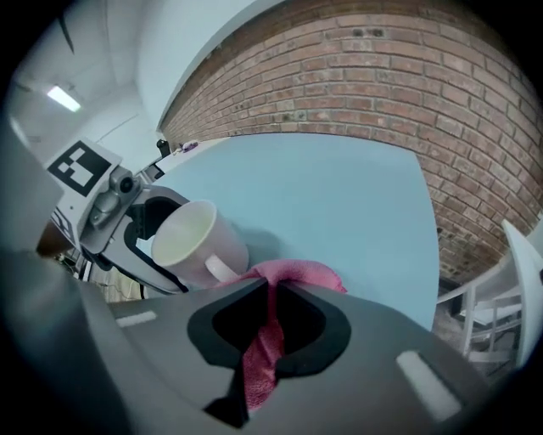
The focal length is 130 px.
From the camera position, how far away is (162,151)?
208.7 cm

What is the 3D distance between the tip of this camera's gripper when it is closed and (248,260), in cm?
6.0

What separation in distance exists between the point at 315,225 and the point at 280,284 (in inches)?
4.54

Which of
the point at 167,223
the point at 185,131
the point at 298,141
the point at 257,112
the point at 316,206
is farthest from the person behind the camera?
the point at 185,131

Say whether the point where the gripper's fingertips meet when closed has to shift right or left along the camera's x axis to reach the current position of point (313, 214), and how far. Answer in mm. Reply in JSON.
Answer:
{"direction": "right", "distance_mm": 72}

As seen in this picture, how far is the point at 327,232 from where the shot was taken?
0.174 metres

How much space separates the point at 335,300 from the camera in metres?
0.064

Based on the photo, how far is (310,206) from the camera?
21.5 cm

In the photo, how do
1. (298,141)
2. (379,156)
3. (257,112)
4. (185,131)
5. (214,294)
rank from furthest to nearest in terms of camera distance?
(185,131) > (257,112) > (298,141) > (379,156) > (214,294)

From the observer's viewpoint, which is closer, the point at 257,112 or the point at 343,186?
the point at 343,186

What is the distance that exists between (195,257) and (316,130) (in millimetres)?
672

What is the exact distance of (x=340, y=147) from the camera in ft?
1.229

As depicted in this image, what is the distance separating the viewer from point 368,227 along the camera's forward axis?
163 millimetres

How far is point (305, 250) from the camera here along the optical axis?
0.162m

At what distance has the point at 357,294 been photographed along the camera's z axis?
0.111m

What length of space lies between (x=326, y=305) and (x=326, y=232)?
126 mm

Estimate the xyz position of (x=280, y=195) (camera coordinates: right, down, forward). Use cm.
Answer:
(1.4, -4.1, 25.2)

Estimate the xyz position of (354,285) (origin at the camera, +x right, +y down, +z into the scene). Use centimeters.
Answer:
(9.0, 7.6, 11.9)

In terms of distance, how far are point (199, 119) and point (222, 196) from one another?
1333mm

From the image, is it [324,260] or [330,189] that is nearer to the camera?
[324,260]

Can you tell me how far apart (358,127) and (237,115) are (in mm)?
761

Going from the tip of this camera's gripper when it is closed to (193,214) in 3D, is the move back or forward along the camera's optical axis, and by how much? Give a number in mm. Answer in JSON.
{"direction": "forward", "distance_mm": 29}

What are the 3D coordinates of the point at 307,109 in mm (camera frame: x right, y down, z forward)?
(156, -491, 476)

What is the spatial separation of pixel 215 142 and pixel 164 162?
2.571 feet

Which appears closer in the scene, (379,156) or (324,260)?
(324,260)

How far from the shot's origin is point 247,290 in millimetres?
76

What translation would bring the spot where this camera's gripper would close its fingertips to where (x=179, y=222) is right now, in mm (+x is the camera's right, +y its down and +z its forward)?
(-104, -46, 25)
